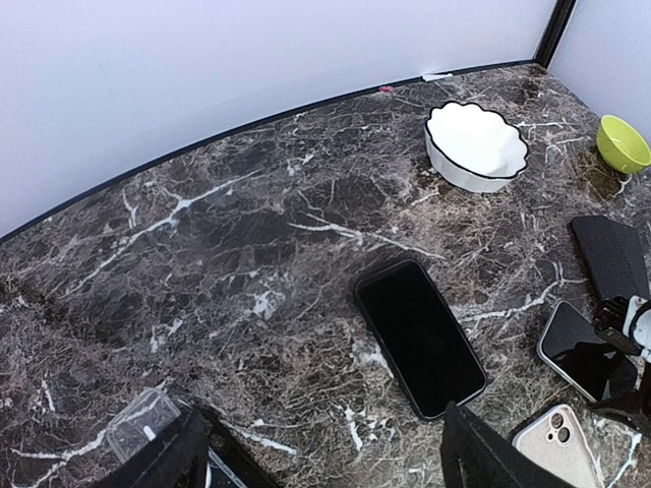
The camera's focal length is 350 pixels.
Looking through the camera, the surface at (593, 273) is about 329mm away.
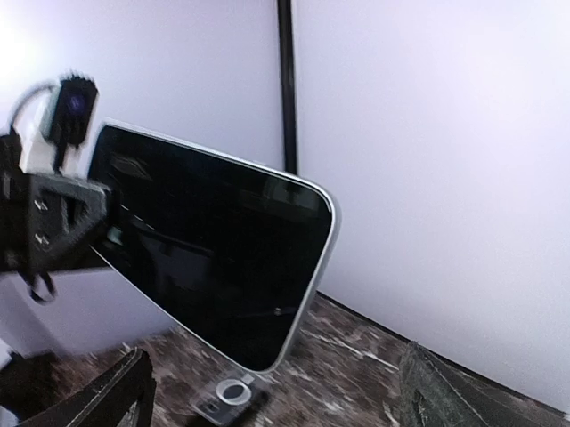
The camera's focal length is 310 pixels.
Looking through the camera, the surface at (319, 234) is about 92mm away.
